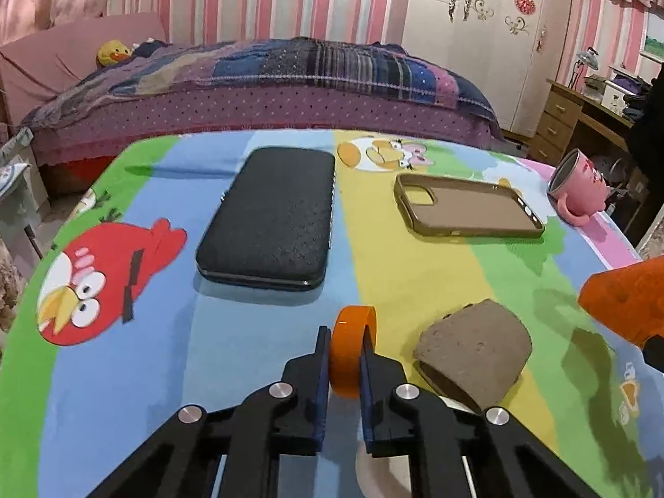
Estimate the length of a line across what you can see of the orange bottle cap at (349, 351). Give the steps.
Actual size: about 3.8 cm
Opposite edges: (339, 395), (361, 305)
Size in the image = sqrt((361 - 339)^2 + (395 - 305)^2) = 93 px
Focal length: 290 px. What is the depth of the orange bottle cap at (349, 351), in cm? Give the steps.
Depth = focal length * actual size / size in the image = 290 * 3.8 / 93 = 11.8 cm
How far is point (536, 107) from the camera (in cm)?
205.2
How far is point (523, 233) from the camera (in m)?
0.233
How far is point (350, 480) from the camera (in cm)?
9.9
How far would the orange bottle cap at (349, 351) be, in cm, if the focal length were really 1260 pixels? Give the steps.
Depth = focal length * actual size / size in the image = 1260 * 3.8 / 93 = 51.5 cm
